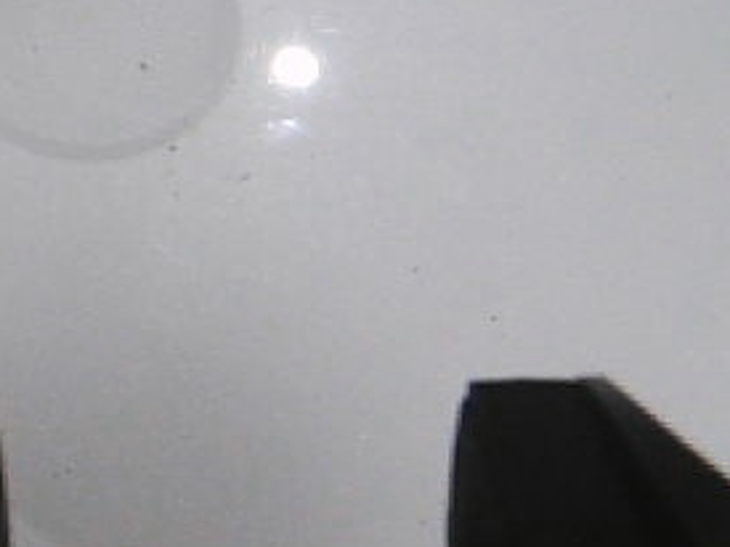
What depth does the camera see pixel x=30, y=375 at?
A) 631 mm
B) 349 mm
B) 349 mm
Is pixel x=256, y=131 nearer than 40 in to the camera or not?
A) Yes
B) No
A) Yes
